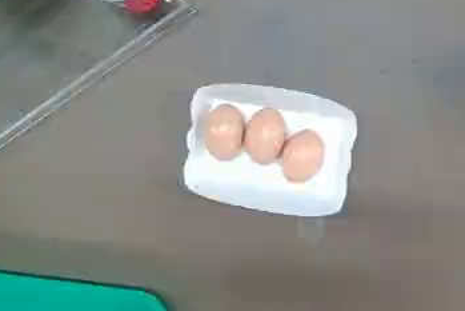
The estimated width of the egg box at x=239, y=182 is 7.0 inches.
